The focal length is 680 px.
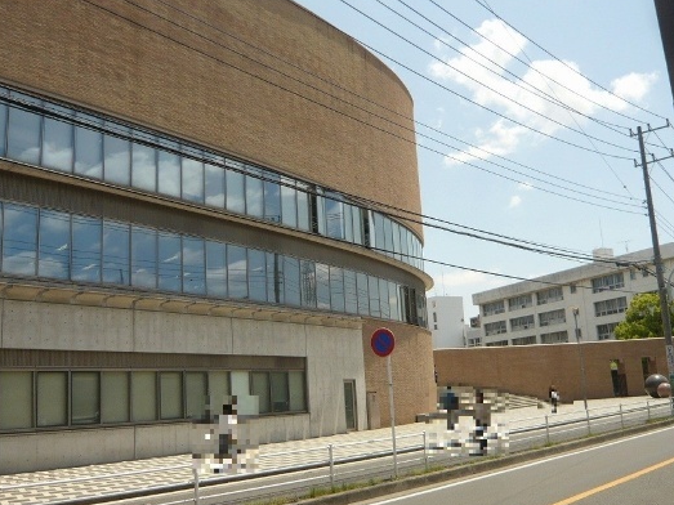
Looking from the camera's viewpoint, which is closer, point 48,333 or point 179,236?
point 48,333

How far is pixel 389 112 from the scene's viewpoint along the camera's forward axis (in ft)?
117

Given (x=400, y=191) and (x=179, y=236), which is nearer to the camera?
(x=179, y=236)

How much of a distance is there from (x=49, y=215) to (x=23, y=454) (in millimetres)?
6586

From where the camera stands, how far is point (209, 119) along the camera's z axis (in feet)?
82.4

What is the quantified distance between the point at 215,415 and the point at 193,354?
872cm

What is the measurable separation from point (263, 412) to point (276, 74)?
13531 mm

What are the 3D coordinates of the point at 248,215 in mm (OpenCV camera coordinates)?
(-3332, -1371, 25674)

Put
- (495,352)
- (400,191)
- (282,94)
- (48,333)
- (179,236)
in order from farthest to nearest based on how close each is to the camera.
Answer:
(495,352)
(400,191)
(282,94)
(179,236)
(48,333)

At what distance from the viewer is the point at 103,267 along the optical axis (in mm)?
20543

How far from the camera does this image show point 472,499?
449 inches

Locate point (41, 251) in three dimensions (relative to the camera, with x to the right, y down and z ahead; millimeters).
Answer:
(-8230, -14, 19112)

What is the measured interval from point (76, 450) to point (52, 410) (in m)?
1.32

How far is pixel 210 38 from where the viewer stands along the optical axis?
2550 centimetres

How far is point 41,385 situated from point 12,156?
6.36 m

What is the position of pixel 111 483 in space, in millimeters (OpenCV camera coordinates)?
(-5129, 5261, 15404)

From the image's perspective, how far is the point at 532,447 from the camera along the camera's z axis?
60.1 ft

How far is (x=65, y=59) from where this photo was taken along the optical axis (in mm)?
20593

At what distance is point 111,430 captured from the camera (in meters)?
20.1

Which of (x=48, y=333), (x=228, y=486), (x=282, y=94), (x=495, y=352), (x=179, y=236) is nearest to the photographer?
(x=228, y=486)

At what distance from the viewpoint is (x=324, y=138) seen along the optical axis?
100 feet

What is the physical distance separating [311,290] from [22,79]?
43.7 feet

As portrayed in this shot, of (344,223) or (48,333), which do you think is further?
(344,223)
